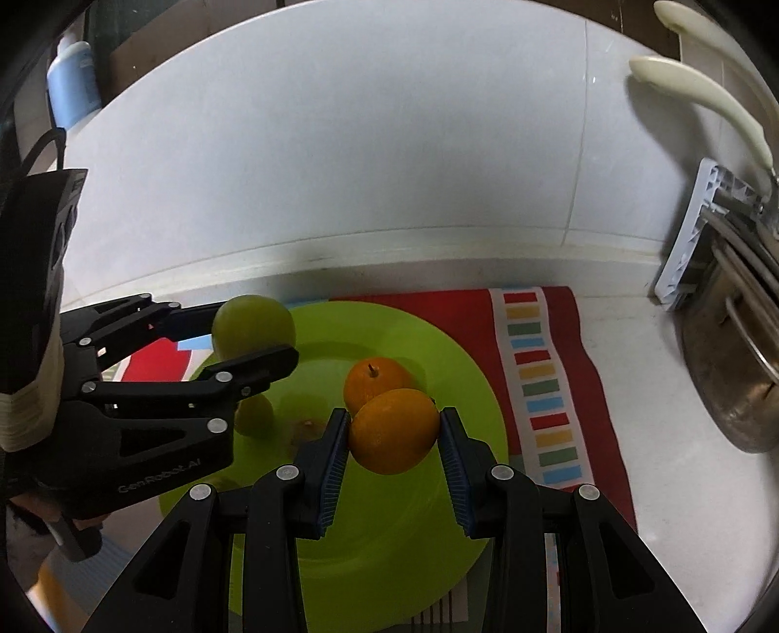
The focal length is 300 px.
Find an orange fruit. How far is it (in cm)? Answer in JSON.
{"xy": [393, 431], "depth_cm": 9.9}
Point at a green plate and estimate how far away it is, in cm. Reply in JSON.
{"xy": [393, 550], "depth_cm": 11.8}
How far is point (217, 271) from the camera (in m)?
0.236
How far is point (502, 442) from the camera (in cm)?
14.4
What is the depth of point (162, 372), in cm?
22.0
